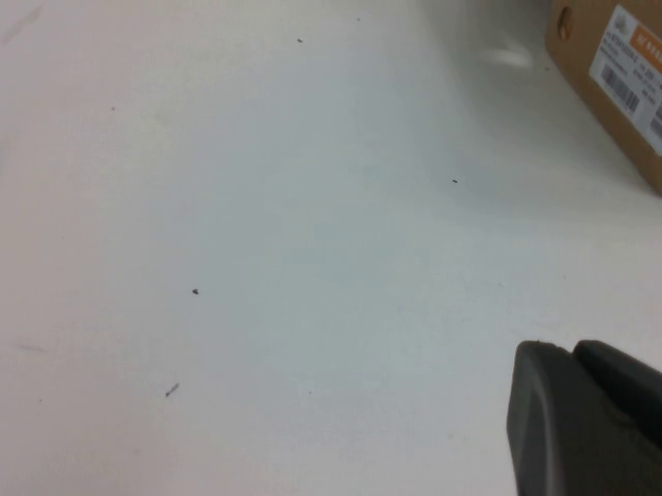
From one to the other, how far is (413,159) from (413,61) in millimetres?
134

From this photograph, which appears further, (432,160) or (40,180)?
(432,160)

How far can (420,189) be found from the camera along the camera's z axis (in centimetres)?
35.7

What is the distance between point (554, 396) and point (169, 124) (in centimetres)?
32.7

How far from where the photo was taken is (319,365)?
259 millimetres

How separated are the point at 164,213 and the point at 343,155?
0.376 feet

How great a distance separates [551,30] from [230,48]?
0.263 metres

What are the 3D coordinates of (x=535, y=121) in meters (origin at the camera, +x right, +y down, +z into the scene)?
(0.142, -0.097, 0.432)

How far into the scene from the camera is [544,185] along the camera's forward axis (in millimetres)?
375

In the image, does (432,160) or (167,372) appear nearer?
(167,372)

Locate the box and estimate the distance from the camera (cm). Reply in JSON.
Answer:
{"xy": [610, 72], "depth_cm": 43.0}

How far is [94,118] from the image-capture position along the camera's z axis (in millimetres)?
369

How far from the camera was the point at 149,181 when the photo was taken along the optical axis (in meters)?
0.333

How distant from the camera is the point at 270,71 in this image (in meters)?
0.438

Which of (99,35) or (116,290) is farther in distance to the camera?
(99,35)

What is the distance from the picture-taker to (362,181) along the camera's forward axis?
35.6 centimetres

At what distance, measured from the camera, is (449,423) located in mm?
246

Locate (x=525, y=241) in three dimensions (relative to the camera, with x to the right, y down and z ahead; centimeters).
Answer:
(10.5, -1.1, 33.4)
